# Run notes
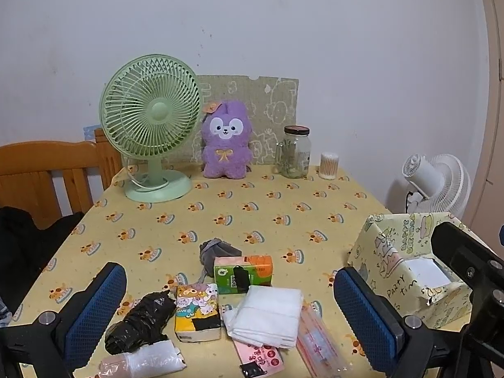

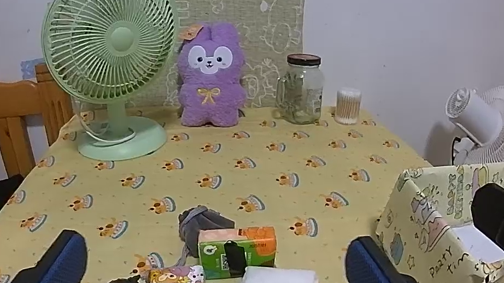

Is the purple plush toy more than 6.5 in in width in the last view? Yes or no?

No

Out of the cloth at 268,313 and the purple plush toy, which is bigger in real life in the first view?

The purple plush toy

